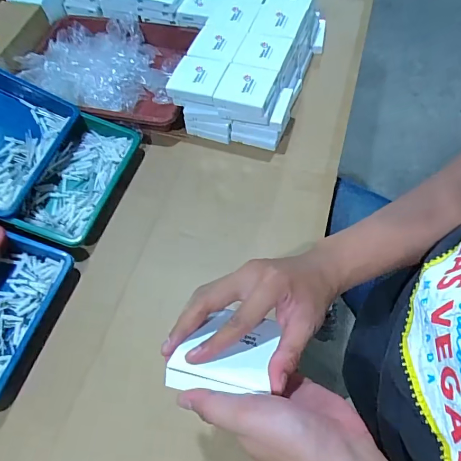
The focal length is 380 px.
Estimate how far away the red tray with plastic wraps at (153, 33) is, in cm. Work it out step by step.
Opposite edges: (44, 35), (183, 55)
Actual size ≈ 27.8 cm
Apparent size = √((183 − 44)² + (55 − 35)²) = 140 px
Distance from the camera = focal length × actual size ÷ apparent size = 380 × 27.8 ÷ 140 = 75.5 cm
